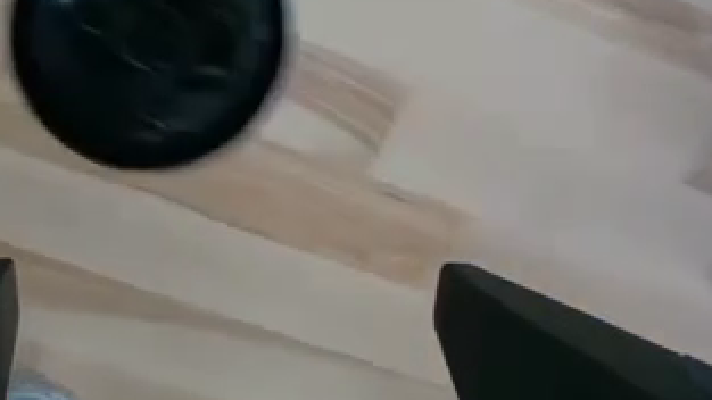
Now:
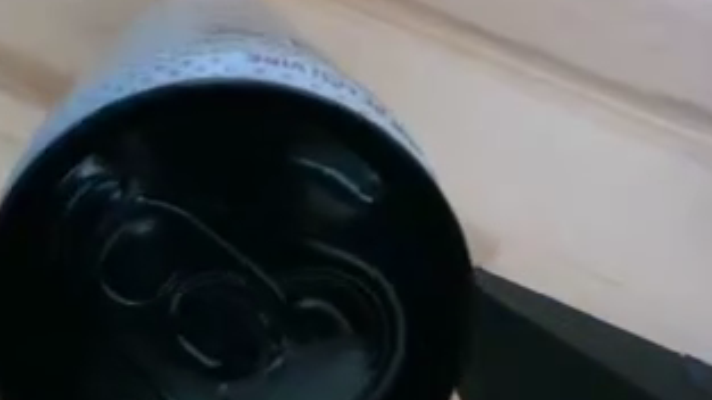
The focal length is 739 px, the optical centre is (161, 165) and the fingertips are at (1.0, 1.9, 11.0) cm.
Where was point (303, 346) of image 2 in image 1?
[203, 66]
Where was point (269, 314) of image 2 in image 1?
[183, 43]
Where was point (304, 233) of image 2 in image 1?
[206, 1]
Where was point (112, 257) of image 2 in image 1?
[84, 4]
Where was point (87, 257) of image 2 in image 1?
[69, 3]
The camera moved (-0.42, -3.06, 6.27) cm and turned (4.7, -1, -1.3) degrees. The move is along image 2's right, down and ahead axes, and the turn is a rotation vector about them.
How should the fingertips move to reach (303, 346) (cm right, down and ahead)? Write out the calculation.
In image 1: (203, 66)
Lens distortion: small
Corrected for the turn = (203, 66) rotated by (-4.7, 1, 1.3) degrees = (217, 128)
Shift in y = 128 − 346 = -218 px
Pixels from centre = 128 − 165 = -37 px
Depth = (focal length × move down − pixels from centre × move ahead) / shift = (739 × (-3.06) − (-37) × 6.27) / (-218) = (-2261.34 − (-231.99)) / (-218) = -2029.35 / (-218) = 9.3 cm
Right of the camera = (x − centre x) × depth / focal length = (303 − 161) × 9.3 / 739 = 1.8 cm
Down from the camera = (y − centre y) × depth / focal length = (346 − 165) × 9.3 / 739 = 2.3 cm
From the fingertips = (right, down, depth) − fingertips = (1.8, 2.3, 9.3) − (1.0, 1.9, 11.0) = (0.8, 0.4, -1.7) cm
Between the fingers? yes
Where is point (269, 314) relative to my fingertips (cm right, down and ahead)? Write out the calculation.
In image 1: (183, 43)
Lens distortion: small
Corrected for the turn = (183, 43) rotated by (-4.7, 1, 1.3) degrees = (198, 105)
Shift in y = 105 − 314 = -209 px
Pixels from centre = 105 − 165 = -60 px
Depth = (focal length × move down − pixels from centre × move ahead) / shift = (739 × (-3.06) − (-60) × 6.27) / (-209) = (-2261.34 − (-376.2)) / (-209) = -1885.14 / (-209) = 9.0 cm
Right of the camera = (x − centre x) × depth / focal length = (269 − 161) × 9.0 / 739 = 1.3 cm
Down from the camera = (y − centre y) × depth / focal length = (314 − 165) × 9.0 / 739 = 1.8 cm
From the fingertips = (right, down, depth) − fingertips = (1.3, 1.8, 9.0) − (1.0, 1.9, 11.0) = (0.3, -0.1, -2.0) cm
Between the fingers? yes
